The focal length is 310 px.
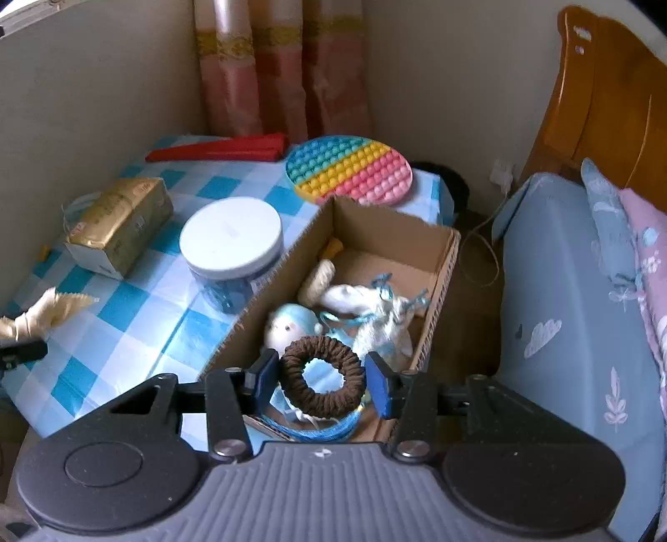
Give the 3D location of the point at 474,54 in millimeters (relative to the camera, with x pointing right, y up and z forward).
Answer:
(492, 759, 715)

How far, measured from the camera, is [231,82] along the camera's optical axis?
19.58 inches

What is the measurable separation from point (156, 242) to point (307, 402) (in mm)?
344

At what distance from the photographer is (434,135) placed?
1.011 m

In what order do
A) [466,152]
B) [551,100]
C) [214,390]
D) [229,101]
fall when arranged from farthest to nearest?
1. [466,152]
2. [551,100]
3. [229,101]
4. [214,390]

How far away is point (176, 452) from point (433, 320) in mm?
204

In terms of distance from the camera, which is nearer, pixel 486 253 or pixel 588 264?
pixel 588 264

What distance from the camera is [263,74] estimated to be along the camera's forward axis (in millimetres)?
555

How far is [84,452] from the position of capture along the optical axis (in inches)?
1.74

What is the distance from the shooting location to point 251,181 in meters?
0.445

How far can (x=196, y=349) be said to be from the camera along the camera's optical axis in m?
0.279

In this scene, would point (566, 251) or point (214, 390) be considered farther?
point (566, 251)

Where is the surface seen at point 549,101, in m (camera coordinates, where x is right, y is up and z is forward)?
(0.767, 0.630, 0.703)

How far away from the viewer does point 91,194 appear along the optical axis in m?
0.429

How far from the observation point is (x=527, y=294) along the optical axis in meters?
0.676

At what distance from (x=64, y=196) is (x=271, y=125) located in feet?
1.553

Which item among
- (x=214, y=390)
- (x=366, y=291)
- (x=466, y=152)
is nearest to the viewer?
(x=214, y=390)

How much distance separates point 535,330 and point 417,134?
82.1 centimetres

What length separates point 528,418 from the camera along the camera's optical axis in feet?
0.198

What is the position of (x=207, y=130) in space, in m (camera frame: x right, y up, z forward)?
(-0.301, 0.405, 0.694)

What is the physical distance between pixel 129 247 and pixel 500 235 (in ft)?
3.558

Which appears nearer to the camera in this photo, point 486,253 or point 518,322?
point 518,322

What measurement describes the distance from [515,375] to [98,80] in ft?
3.415
